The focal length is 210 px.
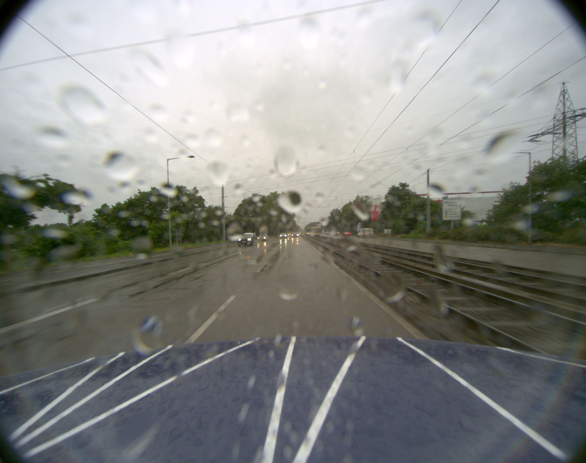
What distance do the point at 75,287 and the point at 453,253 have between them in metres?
20.9

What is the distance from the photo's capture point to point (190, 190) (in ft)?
106

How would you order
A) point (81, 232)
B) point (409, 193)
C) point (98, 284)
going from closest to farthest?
point (98, 284)
point (81, 232)
point (409, 193)

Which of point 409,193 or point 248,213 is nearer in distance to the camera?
point 409,193

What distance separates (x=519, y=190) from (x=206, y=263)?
1394 inches

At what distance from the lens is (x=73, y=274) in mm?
8554

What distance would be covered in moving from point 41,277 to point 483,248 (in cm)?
3066

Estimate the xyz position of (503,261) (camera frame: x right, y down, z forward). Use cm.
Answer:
(1123, 146, 1103)

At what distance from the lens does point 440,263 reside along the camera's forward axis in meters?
10.6

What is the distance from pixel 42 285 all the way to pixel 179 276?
13.3 feet

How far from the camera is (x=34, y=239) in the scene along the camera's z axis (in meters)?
13.4

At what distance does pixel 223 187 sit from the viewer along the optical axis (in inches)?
1339

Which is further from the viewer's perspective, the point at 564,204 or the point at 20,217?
the point at 564,204

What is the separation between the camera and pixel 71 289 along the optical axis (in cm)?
677

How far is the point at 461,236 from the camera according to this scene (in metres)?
26.7

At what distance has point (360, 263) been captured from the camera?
36.6ft

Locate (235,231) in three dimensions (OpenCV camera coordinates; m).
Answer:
(-12.28, -0.39, 42.79)

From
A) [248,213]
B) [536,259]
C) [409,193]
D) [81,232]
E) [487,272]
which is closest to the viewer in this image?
[487,272]

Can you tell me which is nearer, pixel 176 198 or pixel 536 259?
pixel 536 259

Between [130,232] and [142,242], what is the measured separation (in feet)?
5.58

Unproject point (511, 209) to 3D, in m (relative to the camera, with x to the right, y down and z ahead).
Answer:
(25.36, -2.78, 24.07)

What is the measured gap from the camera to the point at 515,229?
20754mm

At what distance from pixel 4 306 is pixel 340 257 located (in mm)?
13394
